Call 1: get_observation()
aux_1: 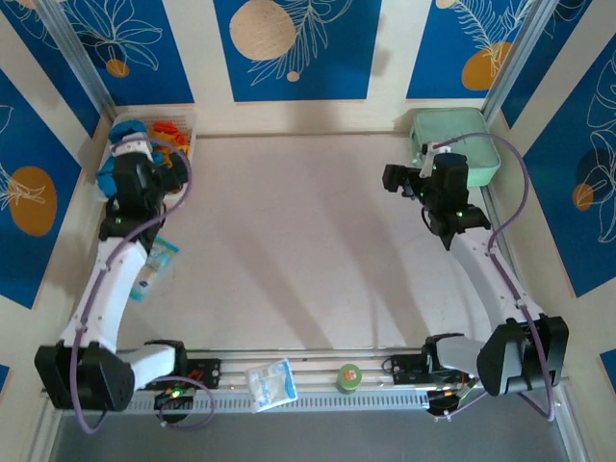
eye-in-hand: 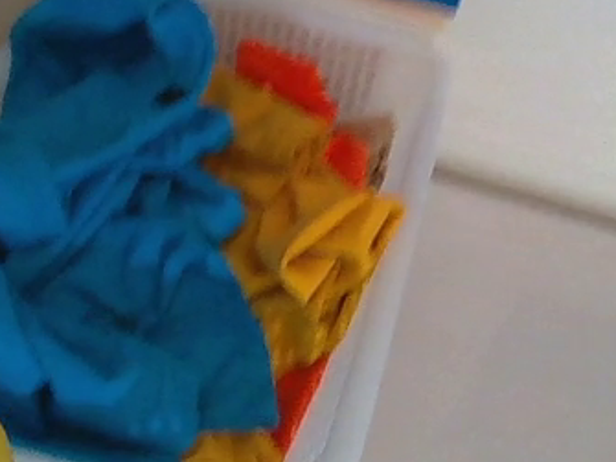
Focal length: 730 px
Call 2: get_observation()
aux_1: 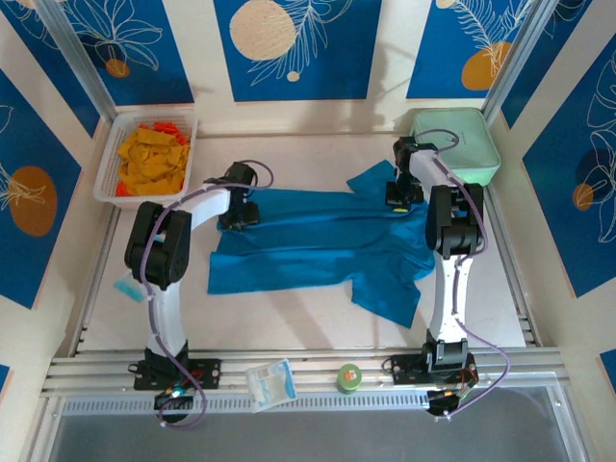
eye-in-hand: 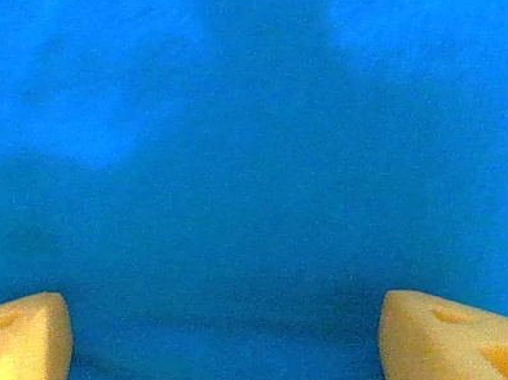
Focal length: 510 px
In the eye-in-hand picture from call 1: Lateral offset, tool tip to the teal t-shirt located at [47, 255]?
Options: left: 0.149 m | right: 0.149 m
left: 0.149 m
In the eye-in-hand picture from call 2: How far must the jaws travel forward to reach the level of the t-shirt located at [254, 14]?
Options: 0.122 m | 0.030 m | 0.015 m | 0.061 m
0.015 m
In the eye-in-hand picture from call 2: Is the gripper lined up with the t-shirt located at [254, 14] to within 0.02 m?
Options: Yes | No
No
